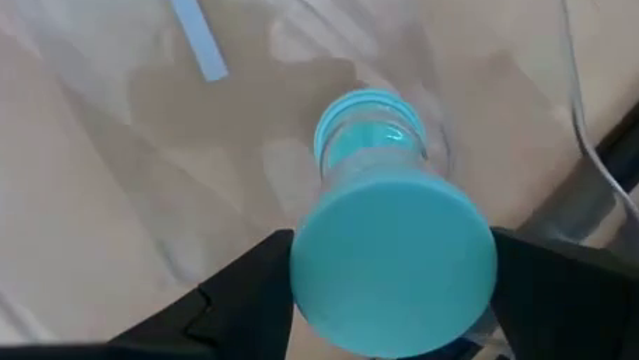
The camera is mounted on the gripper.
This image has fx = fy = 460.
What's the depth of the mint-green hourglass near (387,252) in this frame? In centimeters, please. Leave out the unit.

8.6

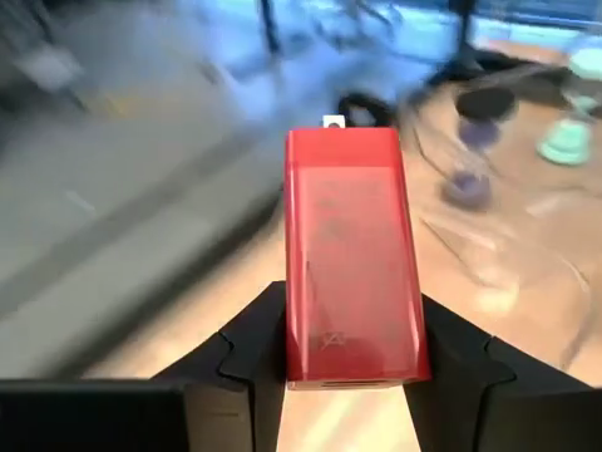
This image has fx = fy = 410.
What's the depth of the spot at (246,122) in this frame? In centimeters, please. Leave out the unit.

228.5

